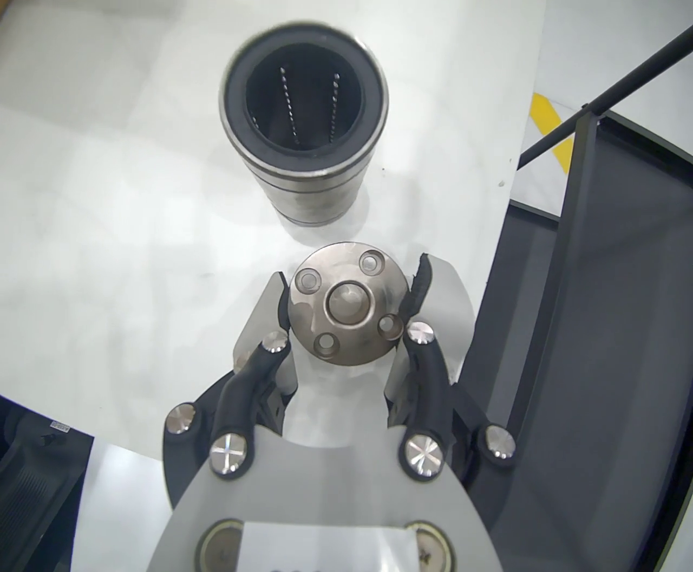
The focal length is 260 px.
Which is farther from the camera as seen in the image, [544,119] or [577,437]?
[544,119]

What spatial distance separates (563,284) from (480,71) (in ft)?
1.110

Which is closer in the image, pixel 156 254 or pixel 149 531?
pixel 156 254

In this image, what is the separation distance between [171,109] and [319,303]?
145mm

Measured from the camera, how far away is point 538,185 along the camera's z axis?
0.813 metres

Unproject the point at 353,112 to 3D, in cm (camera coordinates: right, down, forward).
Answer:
(0.6, -6.0, 9.2)

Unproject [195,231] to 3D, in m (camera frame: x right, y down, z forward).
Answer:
(-0.080, -0.026, 0.144)

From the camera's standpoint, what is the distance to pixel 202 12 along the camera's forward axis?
0.478ft

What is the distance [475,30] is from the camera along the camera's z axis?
6.10 inches

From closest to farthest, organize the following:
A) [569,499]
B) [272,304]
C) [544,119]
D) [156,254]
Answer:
[272,304] < [156,254] < [569,499] < [544,119]

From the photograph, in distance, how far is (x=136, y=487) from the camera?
1.223ft

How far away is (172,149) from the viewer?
0.473 ft

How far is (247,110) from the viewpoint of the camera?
0.079 metres

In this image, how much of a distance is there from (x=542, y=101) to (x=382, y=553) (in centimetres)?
124.9

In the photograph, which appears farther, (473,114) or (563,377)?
(563,377)

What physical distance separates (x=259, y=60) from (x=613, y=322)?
20.76 inches

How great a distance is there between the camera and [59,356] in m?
0.139

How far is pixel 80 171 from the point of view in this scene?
0.462 ft

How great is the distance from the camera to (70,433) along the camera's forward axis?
1.488ft

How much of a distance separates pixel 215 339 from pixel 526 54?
0.272 meters

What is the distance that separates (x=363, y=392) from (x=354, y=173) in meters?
0.121

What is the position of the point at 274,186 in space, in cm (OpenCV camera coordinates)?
(-2.2, -3.2, 9.1)

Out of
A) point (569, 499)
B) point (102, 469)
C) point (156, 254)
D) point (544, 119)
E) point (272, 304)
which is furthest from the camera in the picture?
point (544, 119)
